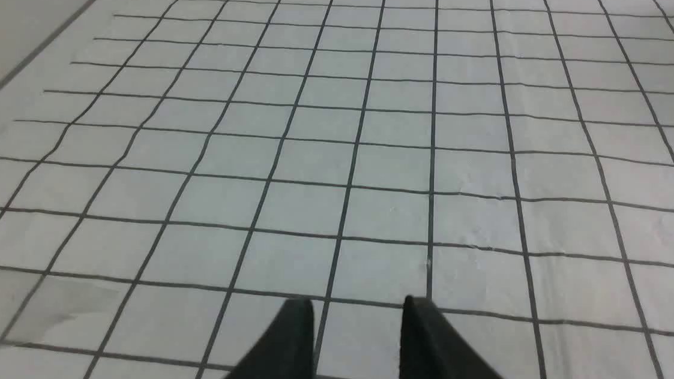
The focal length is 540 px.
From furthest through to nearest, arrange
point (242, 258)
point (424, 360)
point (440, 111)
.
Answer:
point (440, 111), point (242, 258), point (424, 360)

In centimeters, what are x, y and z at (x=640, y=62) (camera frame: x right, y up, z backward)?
(22.5, 9.4, -40.6)

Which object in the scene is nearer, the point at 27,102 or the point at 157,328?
the point at 157,328

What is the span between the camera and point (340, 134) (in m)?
0.348

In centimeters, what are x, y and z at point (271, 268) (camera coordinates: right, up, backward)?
(-3.3, -3.9, -26.9)

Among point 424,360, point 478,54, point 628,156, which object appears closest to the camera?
point 424,360

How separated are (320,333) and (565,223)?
14.4 centimetres

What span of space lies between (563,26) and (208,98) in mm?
293

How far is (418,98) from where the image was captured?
0.376m

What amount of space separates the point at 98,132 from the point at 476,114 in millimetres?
248

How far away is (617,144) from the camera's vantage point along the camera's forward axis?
335 mm

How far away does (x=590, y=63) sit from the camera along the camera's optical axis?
407 millimetres

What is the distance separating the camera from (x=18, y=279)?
26.7cm

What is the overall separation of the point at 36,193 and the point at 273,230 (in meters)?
0.142

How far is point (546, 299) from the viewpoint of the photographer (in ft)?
0.831

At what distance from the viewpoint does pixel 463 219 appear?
291 mm

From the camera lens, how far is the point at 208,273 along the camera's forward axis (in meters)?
0.267

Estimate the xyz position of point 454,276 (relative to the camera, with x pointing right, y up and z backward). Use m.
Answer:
(0.057, -0.042, -0.264)

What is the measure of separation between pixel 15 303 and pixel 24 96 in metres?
0.190

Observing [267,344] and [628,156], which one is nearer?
[267,344]

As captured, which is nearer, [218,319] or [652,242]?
[218,319]

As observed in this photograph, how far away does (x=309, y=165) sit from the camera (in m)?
0.325

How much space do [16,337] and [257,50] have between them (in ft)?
0.882
